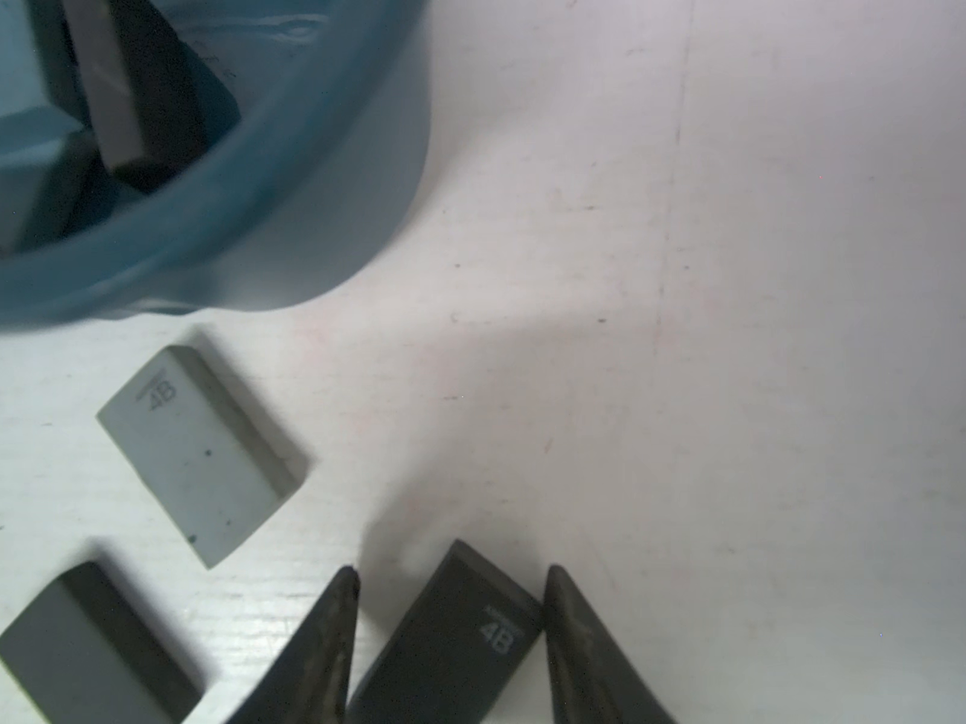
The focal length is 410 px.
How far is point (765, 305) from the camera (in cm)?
8.9
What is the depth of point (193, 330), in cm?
9.5
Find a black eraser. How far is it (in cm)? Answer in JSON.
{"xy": [465, 635], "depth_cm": 8.3}
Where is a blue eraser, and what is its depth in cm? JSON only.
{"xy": [10, 104], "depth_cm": 8.0}
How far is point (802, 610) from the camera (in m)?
0.09
